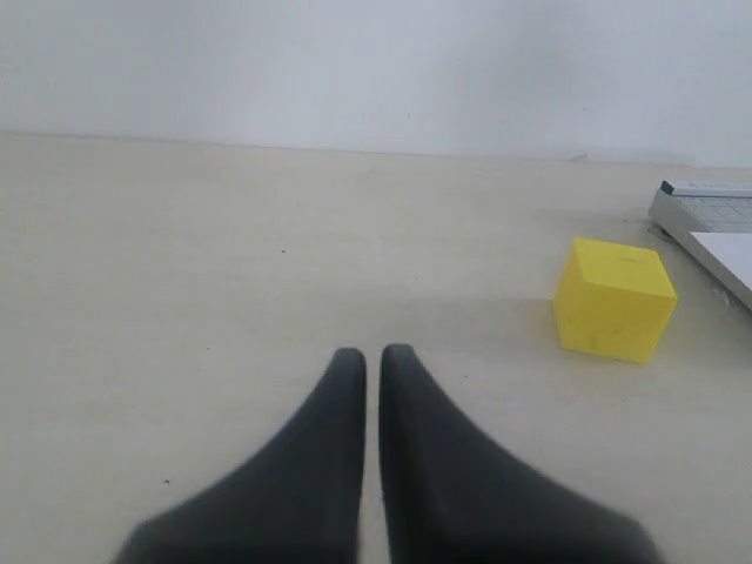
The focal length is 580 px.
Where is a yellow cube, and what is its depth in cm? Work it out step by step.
Pixel: (612, 299)
Opposite edges: (556, 289), (672, 312)
Span in pixels = √((672 − 556)² + (312 − 289)²) = 118 px
True span ≈ 8.5 cm
Distance = focal length × true span ÷ span in pixels = 580 × 8.5 ÷ 118 = 41.8 cm
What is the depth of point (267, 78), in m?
0.647
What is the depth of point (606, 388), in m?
0.393
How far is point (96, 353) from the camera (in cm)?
36.2
